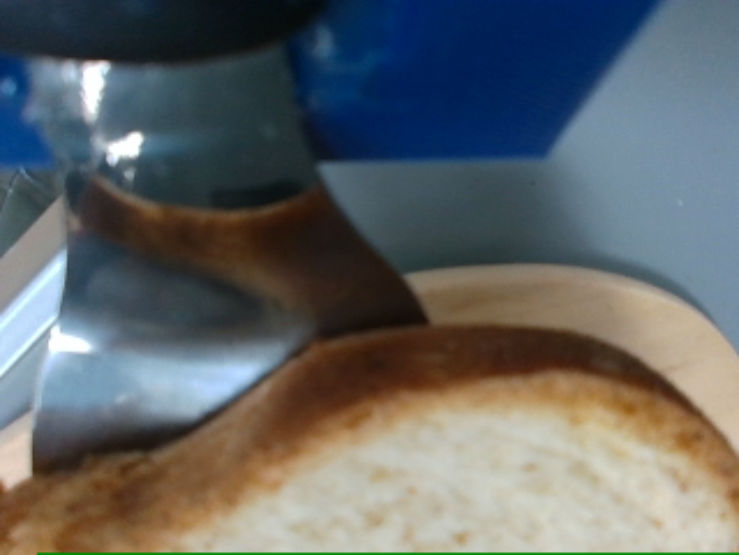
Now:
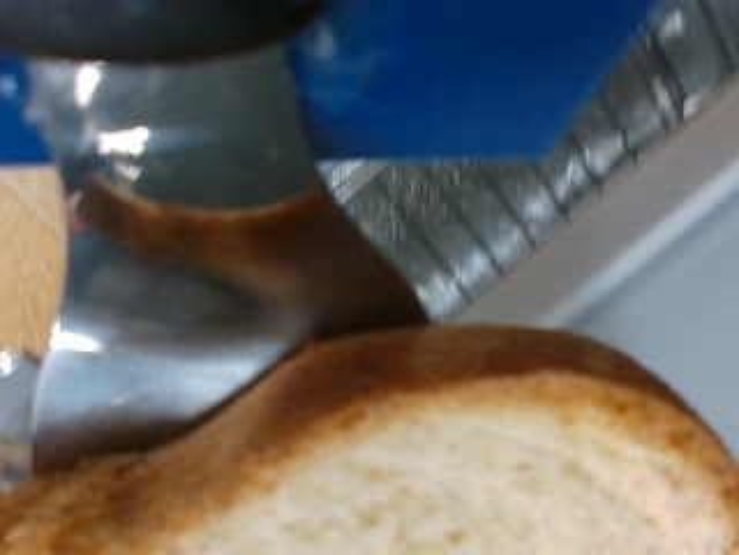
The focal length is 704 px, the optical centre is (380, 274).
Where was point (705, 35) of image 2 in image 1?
out of view
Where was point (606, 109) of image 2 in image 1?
out of view
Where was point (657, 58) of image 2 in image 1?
out of view
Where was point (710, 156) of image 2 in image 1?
out of view
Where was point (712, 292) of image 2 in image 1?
out of view
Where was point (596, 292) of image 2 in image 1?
out of view
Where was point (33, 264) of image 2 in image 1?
out of view
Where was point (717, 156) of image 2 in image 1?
out of view
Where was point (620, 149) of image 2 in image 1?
out of view
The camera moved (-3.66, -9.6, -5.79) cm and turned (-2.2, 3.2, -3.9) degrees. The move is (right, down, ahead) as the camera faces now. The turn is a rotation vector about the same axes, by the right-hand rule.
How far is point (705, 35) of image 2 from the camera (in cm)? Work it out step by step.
Same point in image 1: out of view, so can't triangulate
Depth ≈ 30.2 cm
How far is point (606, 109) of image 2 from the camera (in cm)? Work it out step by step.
Same point in image 1: out of view, so can't triangulate
Depth ≈ 34.7 cm
